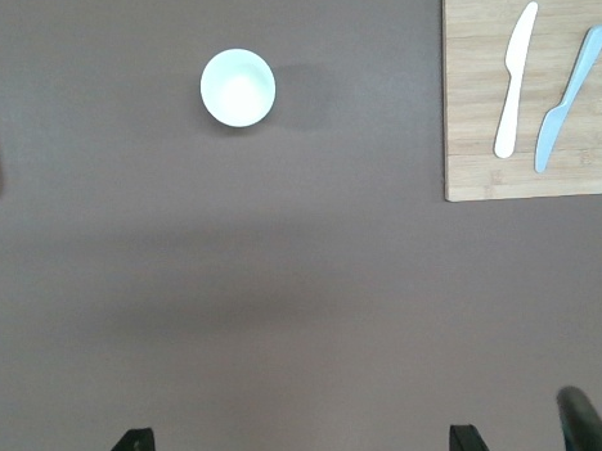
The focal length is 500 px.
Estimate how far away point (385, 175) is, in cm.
60.5
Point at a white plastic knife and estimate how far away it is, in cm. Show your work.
Location: (519, 41)
Edge pixels: (500, 157), (525, 8)
Size in the image = sqrt((525 - 500)^2 + (157 - 8)^2) = 151 px
True size ≈ 16.7 cm
Depth = focal length * true size / size in the image = 500 * 16.7 / 151 = 55.3 cm
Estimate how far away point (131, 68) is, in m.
0.578
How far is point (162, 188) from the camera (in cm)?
60.7
